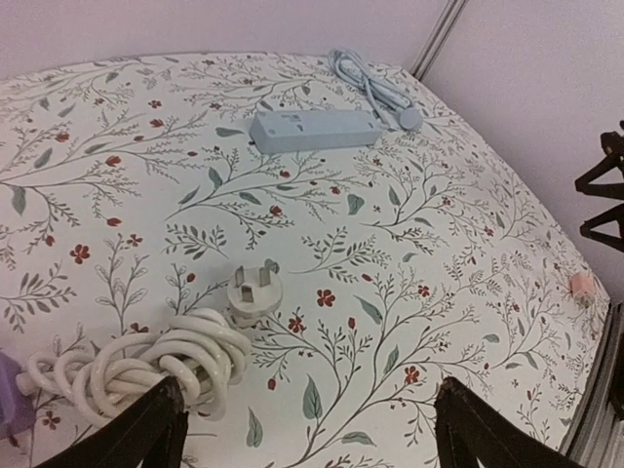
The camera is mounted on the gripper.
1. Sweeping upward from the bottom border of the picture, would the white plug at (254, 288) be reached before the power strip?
yes
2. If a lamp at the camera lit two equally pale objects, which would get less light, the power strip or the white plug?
the power strip
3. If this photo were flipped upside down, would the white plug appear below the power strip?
no
